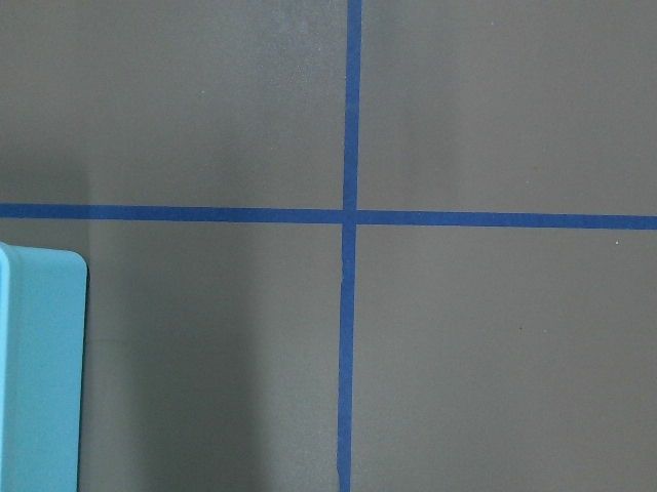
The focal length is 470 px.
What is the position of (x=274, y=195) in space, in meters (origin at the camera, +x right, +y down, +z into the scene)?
(-0.040, -0.036, 0.347)

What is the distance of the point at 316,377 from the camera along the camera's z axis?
35.0cm

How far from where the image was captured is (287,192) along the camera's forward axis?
13.66 inches

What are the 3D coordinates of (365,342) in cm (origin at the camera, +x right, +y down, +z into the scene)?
(2.8, 7.3, 35.1)

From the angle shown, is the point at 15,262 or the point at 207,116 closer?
the point at 15,262

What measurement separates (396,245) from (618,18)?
0.782 ft

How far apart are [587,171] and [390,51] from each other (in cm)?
17.2

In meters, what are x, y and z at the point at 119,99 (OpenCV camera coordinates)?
(-0.151, -0.105, 0.342)

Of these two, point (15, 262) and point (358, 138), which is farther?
point (358, 138)

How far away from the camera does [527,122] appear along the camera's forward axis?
352 mm

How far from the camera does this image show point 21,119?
0.340 meters

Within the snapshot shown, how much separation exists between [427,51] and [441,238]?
0.454ft

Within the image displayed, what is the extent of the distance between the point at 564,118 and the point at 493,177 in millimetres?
70

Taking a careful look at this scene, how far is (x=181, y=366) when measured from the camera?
1.136 ft

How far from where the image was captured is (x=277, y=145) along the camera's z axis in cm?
34.6

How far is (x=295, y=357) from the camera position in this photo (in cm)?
34.9

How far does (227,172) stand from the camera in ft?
1.133

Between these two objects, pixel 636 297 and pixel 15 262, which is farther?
pixel 636 297

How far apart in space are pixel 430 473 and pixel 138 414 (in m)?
0.220

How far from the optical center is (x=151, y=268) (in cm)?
34.5

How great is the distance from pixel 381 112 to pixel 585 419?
27.8cm
